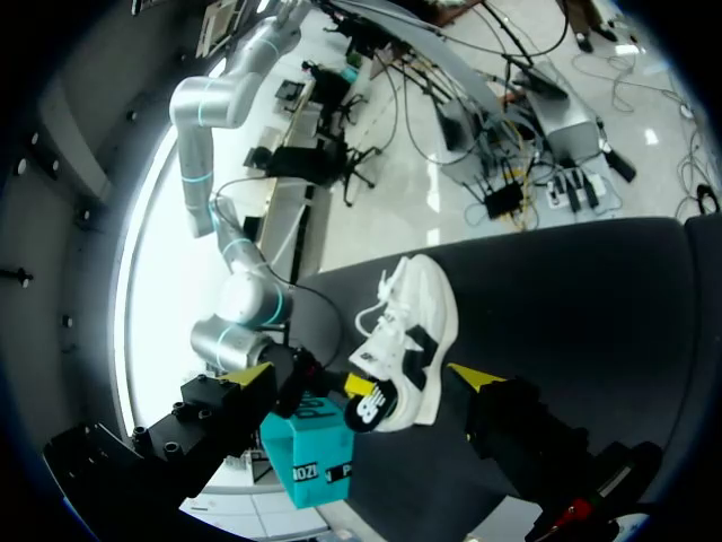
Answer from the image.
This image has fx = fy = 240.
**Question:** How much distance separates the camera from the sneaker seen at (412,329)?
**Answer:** 0.33 m

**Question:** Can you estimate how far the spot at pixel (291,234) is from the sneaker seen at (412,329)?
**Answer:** 3.21 m

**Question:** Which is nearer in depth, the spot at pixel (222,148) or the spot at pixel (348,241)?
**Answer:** the spot at pixel (348,241)

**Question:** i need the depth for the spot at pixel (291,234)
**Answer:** 3.28 m

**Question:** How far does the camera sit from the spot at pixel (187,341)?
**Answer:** 2.37 m

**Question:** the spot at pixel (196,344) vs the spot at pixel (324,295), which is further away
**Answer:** the spot at pixel (324,295)

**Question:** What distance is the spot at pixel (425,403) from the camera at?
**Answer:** 0.33 m

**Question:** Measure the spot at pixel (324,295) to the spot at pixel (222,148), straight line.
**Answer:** 3.36 m

